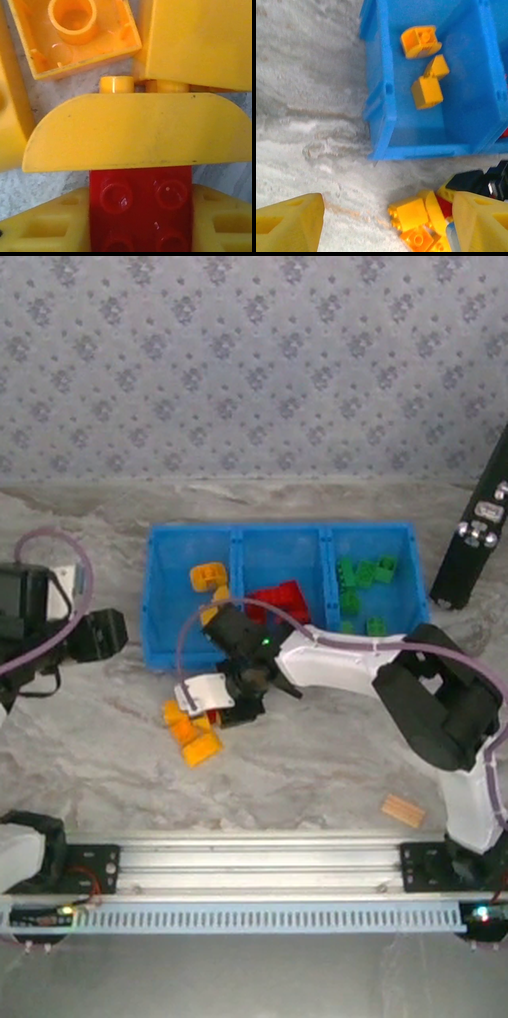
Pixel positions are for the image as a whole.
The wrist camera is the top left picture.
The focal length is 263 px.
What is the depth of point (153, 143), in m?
0.067
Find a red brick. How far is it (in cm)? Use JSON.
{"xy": [141, 208], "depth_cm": 7.3}
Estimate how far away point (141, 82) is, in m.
0.077
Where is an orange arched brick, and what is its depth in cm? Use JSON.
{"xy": [142, 131], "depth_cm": 6.7}
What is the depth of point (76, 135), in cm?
6.3
